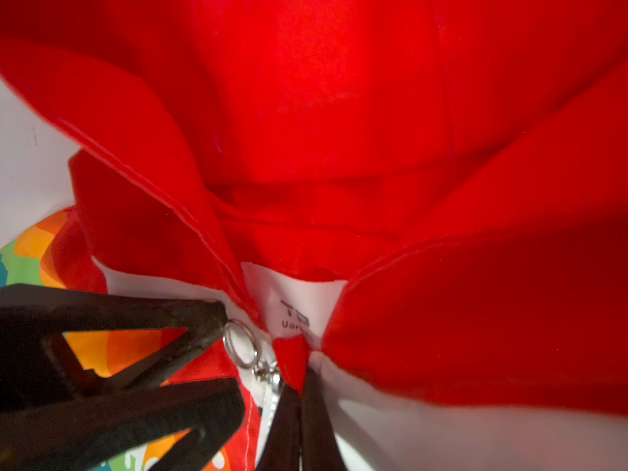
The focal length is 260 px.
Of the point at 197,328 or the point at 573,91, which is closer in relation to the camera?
the point at 573,91

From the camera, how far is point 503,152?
0.207 ft

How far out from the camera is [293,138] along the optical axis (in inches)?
3.18

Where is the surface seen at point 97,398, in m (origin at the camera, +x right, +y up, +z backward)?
(-0.063, -0.045, -0.075)

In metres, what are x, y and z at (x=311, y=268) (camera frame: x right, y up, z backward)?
(-0.001, -0.010, -0.091)

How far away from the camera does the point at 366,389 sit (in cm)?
8.5

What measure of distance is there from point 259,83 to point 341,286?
0.208 ft

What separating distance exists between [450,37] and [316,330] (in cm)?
8.7

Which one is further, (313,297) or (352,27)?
(313,297)

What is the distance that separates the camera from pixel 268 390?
10.9 centimetres

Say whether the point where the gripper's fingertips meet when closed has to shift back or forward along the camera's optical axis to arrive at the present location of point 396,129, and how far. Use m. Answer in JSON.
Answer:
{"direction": "back", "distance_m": 0.022}

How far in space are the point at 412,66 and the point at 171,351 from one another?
5.59 inches

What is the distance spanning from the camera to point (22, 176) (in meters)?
0.248

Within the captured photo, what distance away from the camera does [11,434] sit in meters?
0.061

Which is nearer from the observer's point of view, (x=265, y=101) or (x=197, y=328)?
(x=265, y=101)

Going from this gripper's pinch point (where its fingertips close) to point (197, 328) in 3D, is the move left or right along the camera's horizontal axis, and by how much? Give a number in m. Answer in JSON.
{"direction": "left", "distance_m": 0.053}

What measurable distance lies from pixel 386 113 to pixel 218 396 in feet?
0.334

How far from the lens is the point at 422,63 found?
0.066 metres

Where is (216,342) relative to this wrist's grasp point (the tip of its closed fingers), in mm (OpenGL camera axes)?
(-45, 2, -31)

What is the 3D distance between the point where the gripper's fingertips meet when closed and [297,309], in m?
0.026

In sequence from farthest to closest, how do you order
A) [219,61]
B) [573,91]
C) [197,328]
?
[197,328]
[219,61]
[573,91]

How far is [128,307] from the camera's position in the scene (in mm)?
110

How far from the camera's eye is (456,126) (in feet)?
0.221

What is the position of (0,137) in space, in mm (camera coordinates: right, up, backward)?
(-339, 99, -273)

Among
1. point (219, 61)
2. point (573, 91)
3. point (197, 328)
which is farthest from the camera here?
point (197, 328)

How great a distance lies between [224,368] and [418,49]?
0.138 m

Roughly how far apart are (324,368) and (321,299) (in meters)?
0.023
